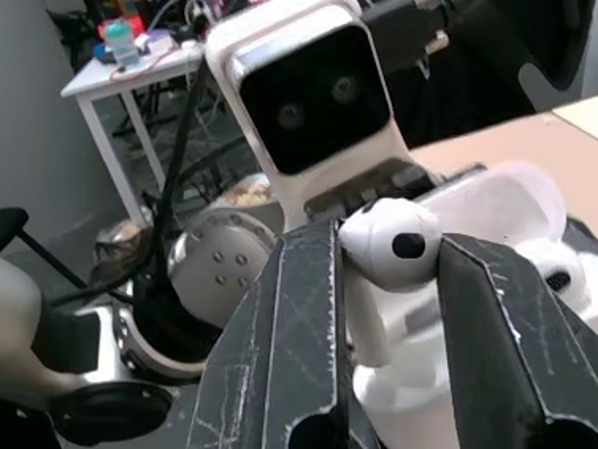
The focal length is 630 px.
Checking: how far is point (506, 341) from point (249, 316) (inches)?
Around 1.1in.
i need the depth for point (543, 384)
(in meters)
Around 0.061m.
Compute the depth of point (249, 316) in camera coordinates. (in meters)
Around 0.072m.
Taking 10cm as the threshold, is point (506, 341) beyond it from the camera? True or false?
False.
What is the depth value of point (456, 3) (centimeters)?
Around 19.1cm.
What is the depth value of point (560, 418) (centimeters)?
Around 5.9cm.
